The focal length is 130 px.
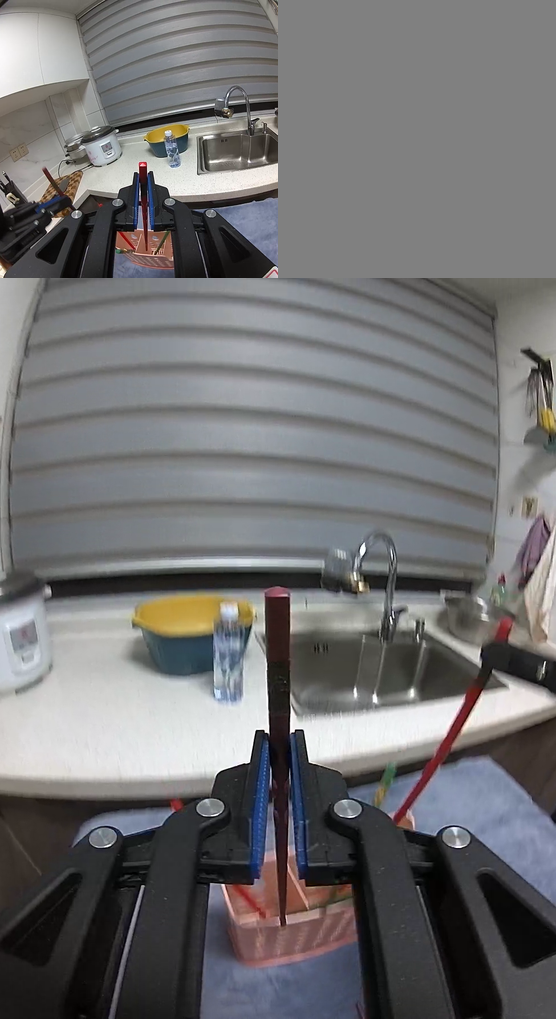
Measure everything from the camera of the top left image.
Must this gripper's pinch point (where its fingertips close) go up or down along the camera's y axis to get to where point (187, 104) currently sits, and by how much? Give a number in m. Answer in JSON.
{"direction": "up", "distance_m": 0.290}

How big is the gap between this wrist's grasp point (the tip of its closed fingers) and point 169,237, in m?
0.217

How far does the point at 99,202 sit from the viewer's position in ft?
2.267

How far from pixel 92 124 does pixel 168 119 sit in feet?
2.323

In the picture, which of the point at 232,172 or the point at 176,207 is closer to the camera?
the point at 176,207

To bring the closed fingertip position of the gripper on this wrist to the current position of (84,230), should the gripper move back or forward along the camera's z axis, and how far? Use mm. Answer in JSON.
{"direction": "back", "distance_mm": 70}

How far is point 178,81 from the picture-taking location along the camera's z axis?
837 mm

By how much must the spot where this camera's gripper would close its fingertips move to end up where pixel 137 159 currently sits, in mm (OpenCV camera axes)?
(-17, 87, 685)

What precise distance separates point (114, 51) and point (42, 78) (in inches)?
23.58

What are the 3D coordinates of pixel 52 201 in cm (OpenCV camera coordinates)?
(-12.2, 8.6, 14.1)

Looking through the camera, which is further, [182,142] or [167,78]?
[167,78]

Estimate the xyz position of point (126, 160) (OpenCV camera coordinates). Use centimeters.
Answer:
(-7.8, 13.6, 84.9)

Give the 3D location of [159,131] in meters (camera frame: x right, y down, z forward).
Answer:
(0.136, -0.052, 0.871)

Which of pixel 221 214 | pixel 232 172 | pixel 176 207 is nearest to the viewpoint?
pixel 176 207

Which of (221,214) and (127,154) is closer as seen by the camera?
(221,214)

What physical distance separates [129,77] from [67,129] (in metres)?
0.718

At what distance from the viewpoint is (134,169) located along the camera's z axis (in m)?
0.709

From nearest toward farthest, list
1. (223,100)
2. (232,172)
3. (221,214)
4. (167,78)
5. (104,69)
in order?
(221,214)
(232,172)
(223,100)
(167,78)
(104,69)

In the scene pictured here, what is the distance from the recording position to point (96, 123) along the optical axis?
1.201 meters

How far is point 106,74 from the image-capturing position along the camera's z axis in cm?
100.7

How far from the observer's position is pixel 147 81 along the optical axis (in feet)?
3.008

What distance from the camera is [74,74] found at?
0.870m

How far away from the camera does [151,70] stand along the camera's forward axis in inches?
34.18

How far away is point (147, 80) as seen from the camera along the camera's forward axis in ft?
2.994

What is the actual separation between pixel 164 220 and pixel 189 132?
0.914 m

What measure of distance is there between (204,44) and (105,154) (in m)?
1.000

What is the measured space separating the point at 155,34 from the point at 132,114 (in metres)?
0.678
